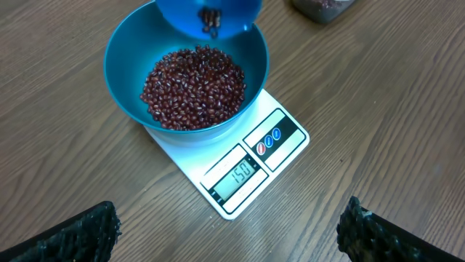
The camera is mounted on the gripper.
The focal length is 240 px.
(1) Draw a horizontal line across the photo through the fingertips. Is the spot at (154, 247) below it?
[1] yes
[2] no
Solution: 1
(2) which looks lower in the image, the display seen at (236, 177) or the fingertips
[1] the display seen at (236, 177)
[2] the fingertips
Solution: 2
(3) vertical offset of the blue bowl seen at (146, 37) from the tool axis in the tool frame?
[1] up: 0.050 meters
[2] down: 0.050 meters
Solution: 1
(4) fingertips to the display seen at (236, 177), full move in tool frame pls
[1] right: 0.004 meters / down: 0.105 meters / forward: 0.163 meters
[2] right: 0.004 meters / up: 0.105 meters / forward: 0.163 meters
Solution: 1
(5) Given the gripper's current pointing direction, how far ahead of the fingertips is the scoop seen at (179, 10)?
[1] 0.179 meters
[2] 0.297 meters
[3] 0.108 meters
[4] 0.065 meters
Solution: 1
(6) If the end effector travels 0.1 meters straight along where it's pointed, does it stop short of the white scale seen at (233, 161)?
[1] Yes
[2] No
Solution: 1
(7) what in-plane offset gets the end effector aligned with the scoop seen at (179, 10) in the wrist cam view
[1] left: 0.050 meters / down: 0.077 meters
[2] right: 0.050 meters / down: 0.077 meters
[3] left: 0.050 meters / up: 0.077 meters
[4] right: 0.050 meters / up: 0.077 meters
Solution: 3
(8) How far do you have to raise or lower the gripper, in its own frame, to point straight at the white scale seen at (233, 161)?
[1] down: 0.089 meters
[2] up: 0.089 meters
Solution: 1
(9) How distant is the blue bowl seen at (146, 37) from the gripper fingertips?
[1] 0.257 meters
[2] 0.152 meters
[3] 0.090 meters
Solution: 1
